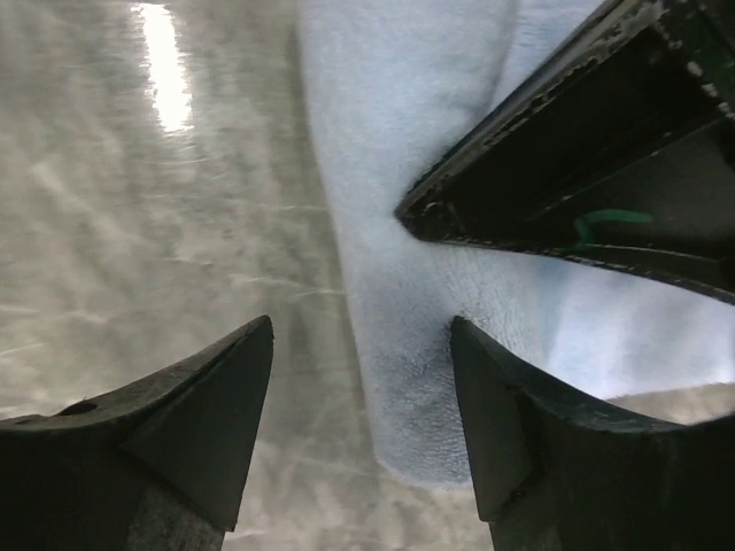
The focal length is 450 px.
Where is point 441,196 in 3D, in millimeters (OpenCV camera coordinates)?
(18, -21, 127)

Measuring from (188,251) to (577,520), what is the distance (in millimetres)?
149

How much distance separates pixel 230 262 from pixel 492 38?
0.12 meters

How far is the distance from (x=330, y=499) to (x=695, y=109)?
7.72 inches

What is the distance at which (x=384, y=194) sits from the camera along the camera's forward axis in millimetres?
145

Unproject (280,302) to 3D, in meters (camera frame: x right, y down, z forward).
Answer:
(-0.038, 0.011, 0.176)

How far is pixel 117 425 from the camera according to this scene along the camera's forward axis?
0.07 meters

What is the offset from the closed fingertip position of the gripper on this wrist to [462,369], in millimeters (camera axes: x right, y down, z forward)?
(31, 10, -14)

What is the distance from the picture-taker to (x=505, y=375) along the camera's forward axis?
0.312ft

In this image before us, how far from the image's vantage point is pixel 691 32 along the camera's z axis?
7.5 centimetres

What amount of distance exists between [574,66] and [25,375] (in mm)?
205

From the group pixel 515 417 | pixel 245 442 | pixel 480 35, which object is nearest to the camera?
pixel 515 417

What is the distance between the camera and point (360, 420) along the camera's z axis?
195 millimetres

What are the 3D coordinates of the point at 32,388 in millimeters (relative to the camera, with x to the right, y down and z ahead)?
(-131, 44, 170)

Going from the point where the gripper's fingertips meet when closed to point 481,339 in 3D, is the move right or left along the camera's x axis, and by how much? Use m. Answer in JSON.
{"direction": "right", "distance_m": 0.034}

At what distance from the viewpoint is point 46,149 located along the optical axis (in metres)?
0.15

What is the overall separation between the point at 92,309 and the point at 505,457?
154mm

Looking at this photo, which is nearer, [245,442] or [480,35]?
[245,442]

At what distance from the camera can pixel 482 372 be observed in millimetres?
107

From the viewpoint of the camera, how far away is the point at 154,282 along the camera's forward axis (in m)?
0.17

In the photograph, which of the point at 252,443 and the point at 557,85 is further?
the point at 252,443

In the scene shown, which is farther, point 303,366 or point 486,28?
point 303,366

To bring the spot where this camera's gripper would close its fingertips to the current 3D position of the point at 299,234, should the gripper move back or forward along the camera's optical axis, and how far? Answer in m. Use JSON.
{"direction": "forward", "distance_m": 0.021}

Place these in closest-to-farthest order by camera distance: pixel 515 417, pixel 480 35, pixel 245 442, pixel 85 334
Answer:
pixel 515 417
pixel 245 442
pixel 480 35
pixel 85 334

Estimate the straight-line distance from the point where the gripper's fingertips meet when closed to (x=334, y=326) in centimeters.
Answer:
3.5

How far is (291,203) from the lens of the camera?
0.17 meters

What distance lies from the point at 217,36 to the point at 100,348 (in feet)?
0.40
